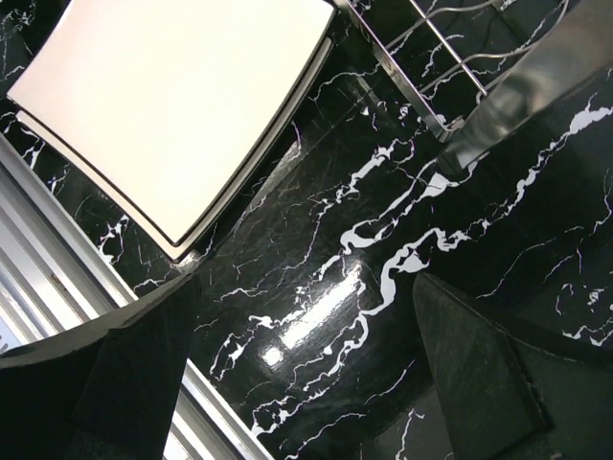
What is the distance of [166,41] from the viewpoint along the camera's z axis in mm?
296

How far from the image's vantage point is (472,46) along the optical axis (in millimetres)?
275

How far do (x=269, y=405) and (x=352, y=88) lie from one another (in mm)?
271

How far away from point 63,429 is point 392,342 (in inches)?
10.10

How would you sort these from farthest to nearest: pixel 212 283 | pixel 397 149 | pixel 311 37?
pixel 212 283 → pixel 397 149 → pixel 311 37

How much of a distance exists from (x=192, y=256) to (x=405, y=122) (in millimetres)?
211

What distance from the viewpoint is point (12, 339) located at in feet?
1.235

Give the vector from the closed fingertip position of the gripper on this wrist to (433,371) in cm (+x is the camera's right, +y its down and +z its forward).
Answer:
(4.4, 2.7, -2.2)

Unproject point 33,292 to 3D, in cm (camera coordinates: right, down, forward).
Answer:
(-27.6, 5.8, 37.0)

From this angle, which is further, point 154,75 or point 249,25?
point 154,75

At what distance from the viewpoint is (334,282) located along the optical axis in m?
0.303

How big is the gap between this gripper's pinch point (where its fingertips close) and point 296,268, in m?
0.161

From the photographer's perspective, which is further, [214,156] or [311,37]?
[214,156]

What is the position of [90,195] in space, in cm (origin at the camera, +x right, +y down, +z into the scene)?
(-20.8, -3.6, 35.2)

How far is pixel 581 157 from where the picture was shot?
262 millimetres

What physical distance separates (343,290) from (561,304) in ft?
0.519

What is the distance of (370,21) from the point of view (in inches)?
11.46

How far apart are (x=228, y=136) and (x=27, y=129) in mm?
233

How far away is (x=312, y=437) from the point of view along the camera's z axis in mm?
311

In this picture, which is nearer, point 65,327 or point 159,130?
point 159,130

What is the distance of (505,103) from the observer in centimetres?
14.8

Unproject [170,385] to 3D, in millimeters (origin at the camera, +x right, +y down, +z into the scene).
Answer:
(-44, 48, 117)

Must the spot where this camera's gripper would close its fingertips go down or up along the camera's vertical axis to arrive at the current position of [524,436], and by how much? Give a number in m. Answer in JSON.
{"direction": "down", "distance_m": 0.021}

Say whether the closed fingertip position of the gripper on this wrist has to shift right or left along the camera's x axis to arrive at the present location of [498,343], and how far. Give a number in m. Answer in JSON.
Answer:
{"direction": "right", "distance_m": 0.044}

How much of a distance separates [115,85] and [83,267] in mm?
172

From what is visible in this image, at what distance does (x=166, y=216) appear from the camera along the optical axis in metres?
0.299

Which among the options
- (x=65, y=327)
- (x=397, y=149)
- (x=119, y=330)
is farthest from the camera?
(x=65, y=327)
